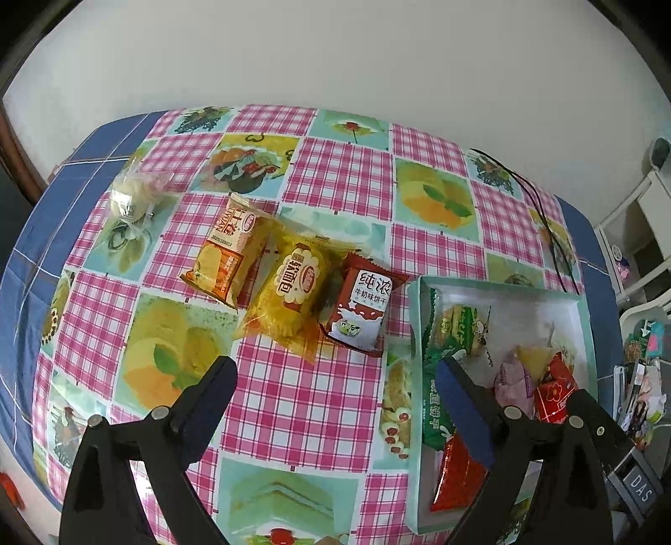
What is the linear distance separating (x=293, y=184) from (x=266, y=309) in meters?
0.165

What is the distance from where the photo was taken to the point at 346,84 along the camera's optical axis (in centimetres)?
30.7

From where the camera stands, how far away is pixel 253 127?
12.22 inches

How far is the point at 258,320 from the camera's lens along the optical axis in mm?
184

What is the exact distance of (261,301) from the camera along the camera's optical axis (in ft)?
0.592

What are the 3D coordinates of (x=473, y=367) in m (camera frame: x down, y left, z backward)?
(0.075, -0.131, -0.211)

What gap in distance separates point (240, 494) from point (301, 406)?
0.319 feet

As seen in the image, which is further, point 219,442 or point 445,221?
point 445,221

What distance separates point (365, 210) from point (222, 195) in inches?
6.45

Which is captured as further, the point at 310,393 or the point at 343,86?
the point at 343,86

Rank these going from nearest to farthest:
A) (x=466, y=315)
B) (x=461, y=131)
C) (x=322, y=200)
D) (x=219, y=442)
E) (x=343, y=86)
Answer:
1. (x=219, y=442)
2. (x=466, y=315)
3. (x=322, y=200)
4. (x=343, y=86)
5. (x=461, y=131)

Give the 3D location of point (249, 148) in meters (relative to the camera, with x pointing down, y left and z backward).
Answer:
(-0.184, 0.112, -0.292)

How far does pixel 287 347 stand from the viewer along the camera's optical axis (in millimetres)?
206

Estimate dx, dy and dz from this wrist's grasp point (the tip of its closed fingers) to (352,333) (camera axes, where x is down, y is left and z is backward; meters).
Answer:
(-0.001, -0.013, -0.063)

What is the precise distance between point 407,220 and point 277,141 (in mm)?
202

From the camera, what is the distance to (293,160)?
0.947 feet

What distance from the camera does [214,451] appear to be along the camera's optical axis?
16.3cm

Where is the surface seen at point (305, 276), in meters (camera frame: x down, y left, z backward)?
(-0.008, 0.021, -0.186)

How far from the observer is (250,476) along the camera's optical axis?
15.8 centimetres

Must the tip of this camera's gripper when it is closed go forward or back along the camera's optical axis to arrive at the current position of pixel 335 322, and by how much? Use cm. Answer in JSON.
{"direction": "forward", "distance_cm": 6.5}

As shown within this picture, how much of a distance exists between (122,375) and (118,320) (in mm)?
57

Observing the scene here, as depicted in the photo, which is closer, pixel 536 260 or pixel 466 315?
pixel 466 315

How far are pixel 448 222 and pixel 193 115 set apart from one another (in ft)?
1.438

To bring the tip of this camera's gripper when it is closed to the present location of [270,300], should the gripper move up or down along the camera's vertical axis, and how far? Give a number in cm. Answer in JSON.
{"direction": "up", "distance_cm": 2.6}

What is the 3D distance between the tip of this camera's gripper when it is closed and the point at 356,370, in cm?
8.7

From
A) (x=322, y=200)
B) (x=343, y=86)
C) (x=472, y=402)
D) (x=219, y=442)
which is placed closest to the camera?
(x=472, y=402)

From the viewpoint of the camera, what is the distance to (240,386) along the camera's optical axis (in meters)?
0.191
